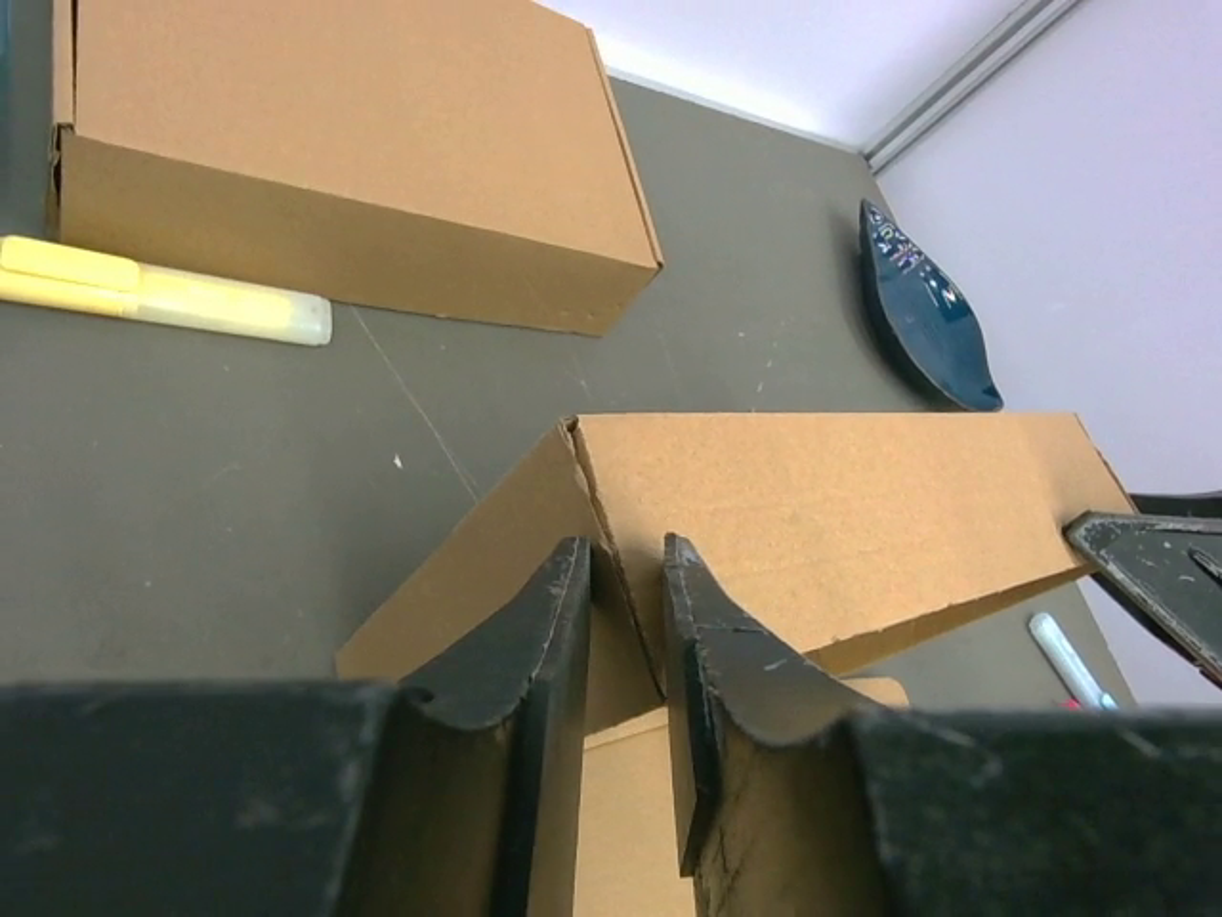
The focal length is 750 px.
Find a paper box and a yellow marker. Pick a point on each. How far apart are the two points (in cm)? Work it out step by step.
Paper box: pixel (625, 830), depth ≈ 30.8 cm
Yellow marker: pixel (41, 272), depth ≈ 26.1 cm
Offset across the image ≈ 30.2 cm
Depth offset = 30.8 - 26.1 = 4.7 cm
Total distance = sqrt(offset across the image^2 + depth offset^2) = sqrt(30.2^2 + 4.7^2) = 30.6 cm
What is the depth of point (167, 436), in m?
0.279
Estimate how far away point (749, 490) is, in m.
0.176
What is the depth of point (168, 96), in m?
0.267
